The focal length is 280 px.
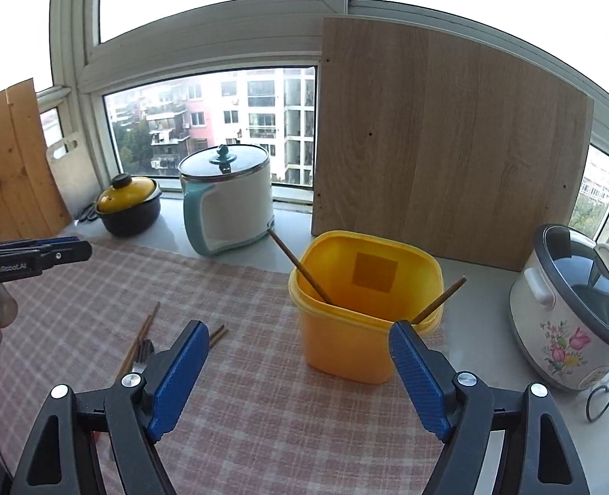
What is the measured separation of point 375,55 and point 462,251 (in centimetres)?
39.3

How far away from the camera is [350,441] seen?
24.7 cm

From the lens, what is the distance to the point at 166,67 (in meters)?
0.46

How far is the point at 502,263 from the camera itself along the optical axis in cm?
46.7

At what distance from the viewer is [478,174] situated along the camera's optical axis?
40.4 cm

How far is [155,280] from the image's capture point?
432mm

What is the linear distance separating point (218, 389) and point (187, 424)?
0.203ft

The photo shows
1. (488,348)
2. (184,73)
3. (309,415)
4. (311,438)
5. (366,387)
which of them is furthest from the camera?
(184,73)

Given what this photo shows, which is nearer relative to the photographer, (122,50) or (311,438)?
(311,438)

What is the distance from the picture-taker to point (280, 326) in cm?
37.4

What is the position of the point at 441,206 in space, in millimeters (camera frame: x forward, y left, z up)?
(452, -247, 74)

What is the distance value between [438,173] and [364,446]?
426 mm

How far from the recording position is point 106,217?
1.569 feet

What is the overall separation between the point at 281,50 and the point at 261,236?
1.170ft

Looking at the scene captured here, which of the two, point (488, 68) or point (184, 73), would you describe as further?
point (184, 73)

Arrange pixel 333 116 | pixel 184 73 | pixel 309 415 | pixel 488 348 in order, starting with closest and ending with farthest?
pixel 309 415 → pixel 488 348 → pixel 333 116 → pixel 184 73

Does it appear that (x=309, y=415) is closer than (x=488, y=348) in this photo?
Yes

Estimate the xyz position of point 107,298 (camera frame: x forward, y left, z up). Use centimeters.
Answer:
(39.1, 34.7, -8.9)

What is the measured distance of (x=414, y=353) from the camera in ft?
0.29

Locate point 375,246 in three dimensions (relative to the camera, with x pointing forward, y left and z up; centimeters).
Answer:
(30.4, -8.0, 0.1)

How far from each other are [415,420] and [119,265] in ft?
1.84

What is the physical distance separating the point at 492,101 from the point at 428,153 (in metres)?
0.16

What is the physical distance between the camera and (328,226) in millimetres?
528
